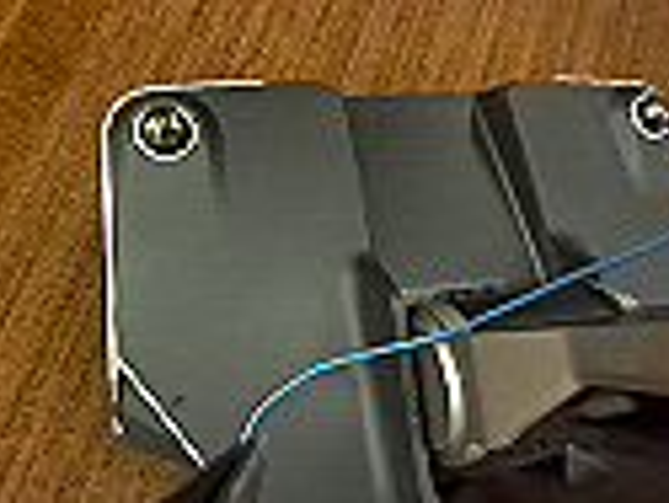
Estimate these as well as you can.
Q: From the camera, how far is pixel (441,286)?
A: Around 47.2 cm
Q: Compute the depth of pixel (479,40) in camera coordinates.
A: Around 85.3 cm
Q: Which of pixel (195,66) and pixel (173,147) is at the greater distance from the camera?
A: Pixel (195,66)
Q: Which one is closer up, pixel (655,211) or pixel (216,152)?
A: Pixel (216,152)
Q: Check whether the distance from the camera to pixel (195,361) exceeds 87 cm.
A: No
